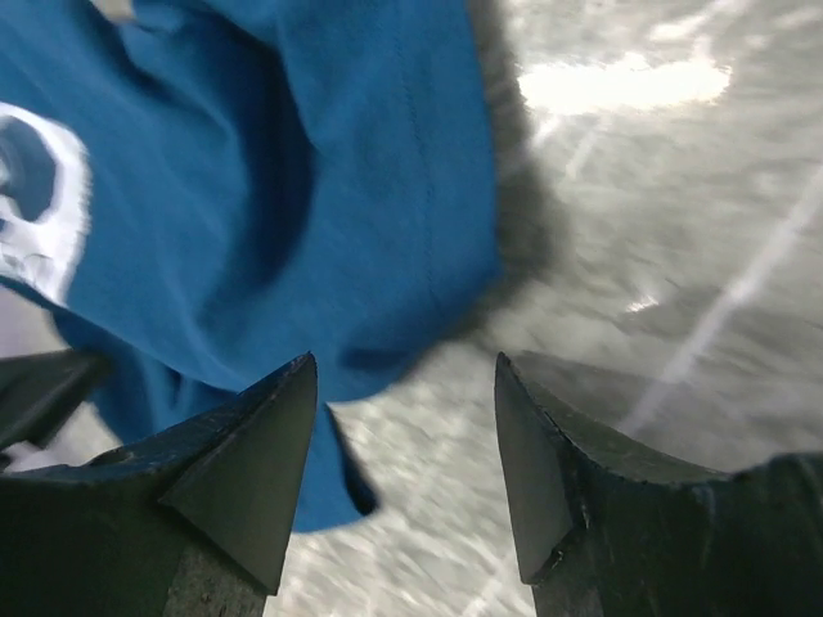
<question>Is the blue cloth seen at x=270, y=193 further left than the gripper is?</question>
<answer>yes</answer>
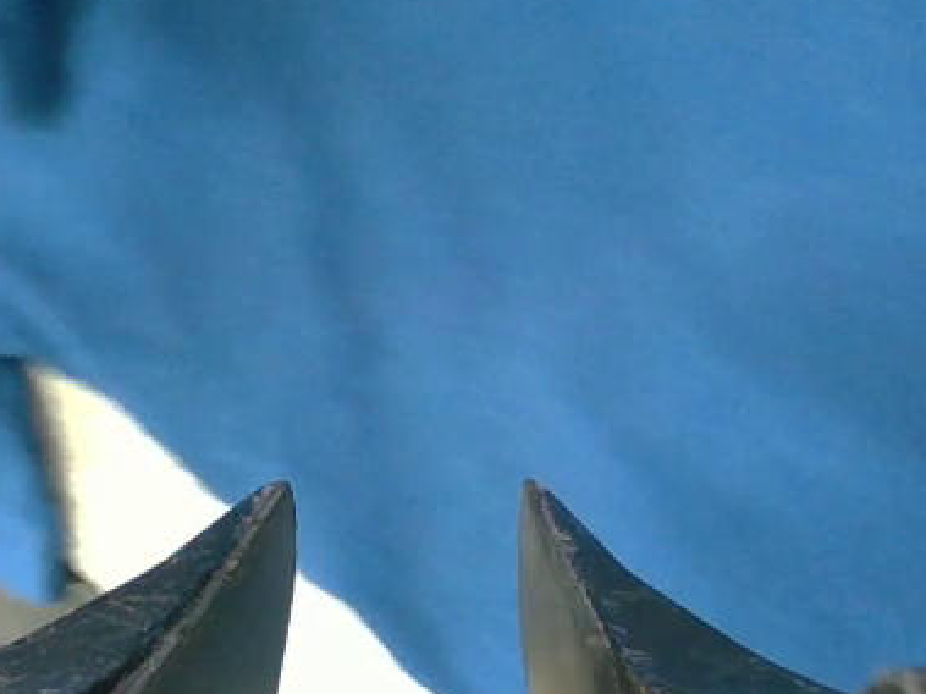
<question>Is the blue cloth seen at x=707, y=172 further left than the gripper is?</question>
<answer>no</answer>
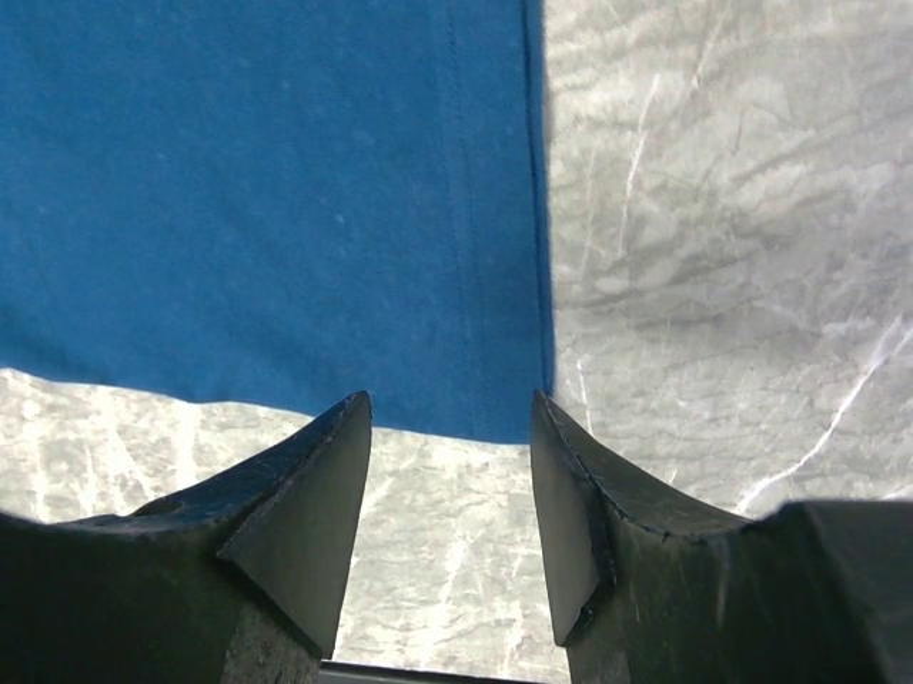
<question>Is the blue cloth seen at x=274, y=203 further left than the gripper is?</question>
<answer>yes</answer>
